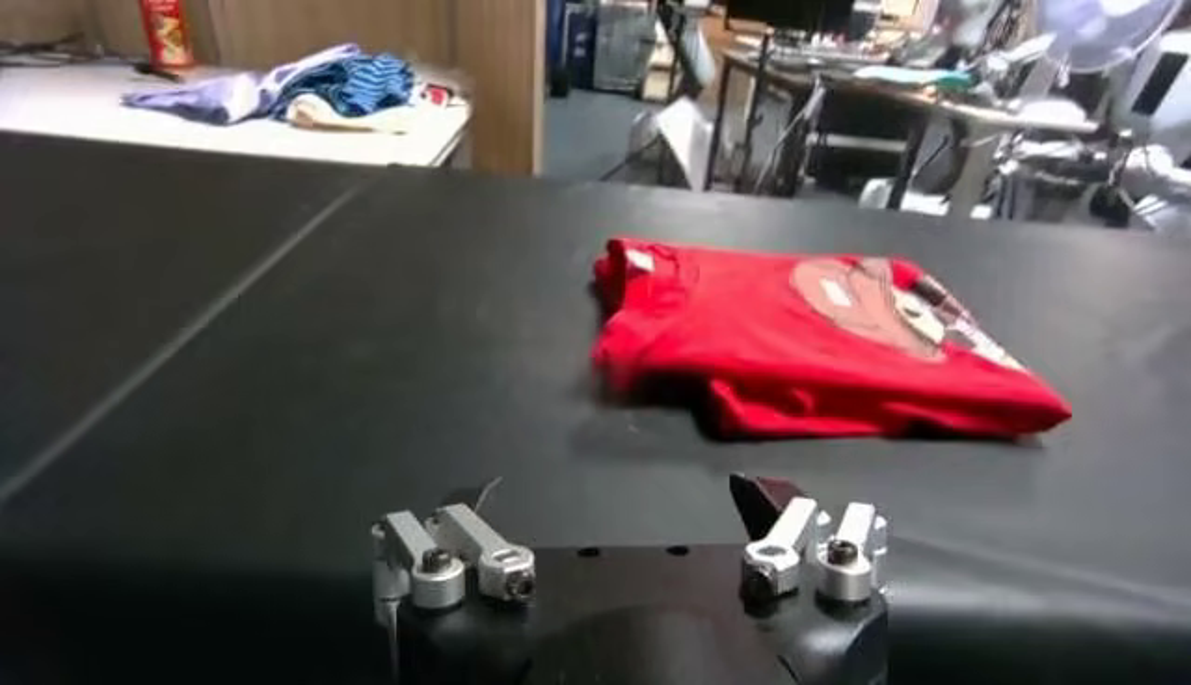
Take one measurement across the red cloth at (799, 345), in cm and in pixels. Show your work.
Physical size: about 25.8 cm
Endpoints: (604, 331), (1014, 361)
Apparent size = sqrt((1014 - 604)^2 + (361 - 331)^2) = 411 px
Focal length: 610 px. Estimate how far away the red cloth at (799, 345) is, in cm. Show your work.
Distance from the camera = focal length * physical size / apparent size = 610 * 25.8 / 411 = 38.3 cm
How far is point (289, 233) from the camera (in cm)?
52.1
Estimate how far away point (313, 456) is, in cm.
29.3
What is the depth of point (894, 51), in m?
2.887
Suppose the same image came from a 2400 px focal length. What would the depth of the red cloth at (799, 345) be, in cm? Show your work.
Distance from the camera = focal length * physical size / apparent size = 2400 * 25.8 / 411 = 150.7 cm
